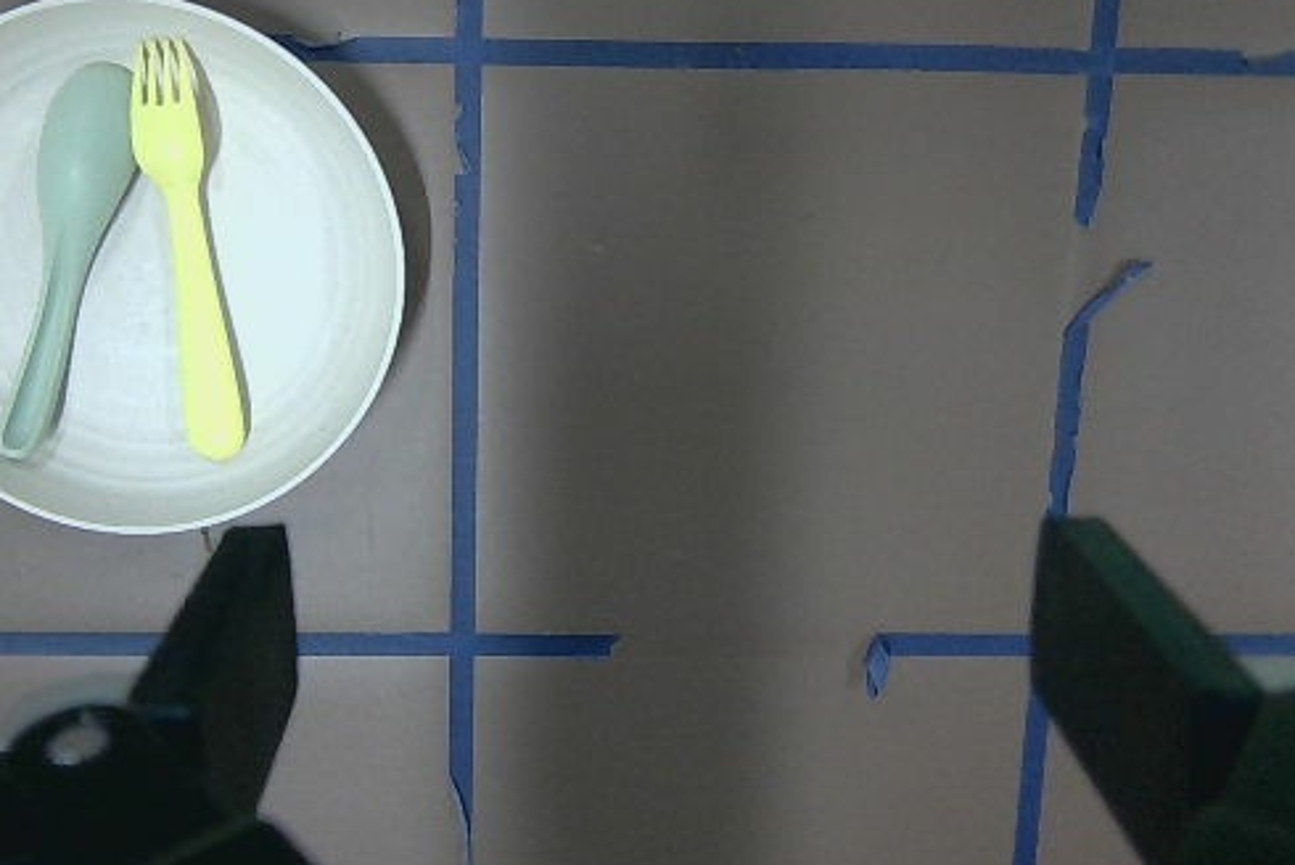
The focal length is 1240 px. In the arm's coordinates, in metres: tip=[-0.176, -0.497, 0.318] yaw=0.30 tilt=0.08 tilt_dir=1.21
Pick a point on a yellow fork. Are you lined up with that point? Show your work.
Yellow fork: at (194, 287)
Where the gripper would land: (578, 239)
Gap right in the picture ≈ -0.143 m
Gap up in the picture ≈ -0.013 m
Picture right, in the arm's axes = (cos(yaw), sin(yaw)) = (cos(0.30), sin(0.30)) = (0.955, 0.296)
Picture up, in the arm's axes = (-sin(yaw), cos(yaw)) = (-0.296, 0.955)
Move = gap right × picture right + gap up × picture up = -0.143 × (0.955, 0.296) + (-0.013) × (-0.296, 0.955) = (-0.133, -0.055) m
Target = tip + move = (-0.176, -0.497) + (-0.133, -0.055) = (-0.309, -0.552) m
Distance to move = √((-0.133)² + (-0.055)²) = 0.144 m
Lined up (within 0.02 m)? 0.144 ≥ 0.02, so no
